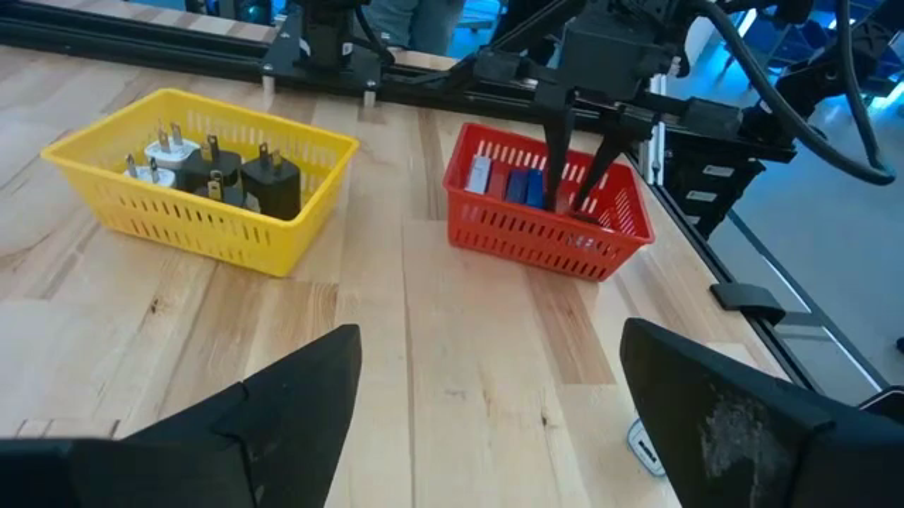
[request] lateral/vertical alignment correction for the yellow tray at pixel (198, 178)
(Unit: cm) Answer in JSON. Positive means right and down.
[reply] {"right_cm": -17.6, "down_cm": -0.4}
[request] If I'm looking through this camera, how far away is the yellow tray at pixel (198, 178) (cm)? Answer in JSON.
[reply] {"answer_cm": 29.3}
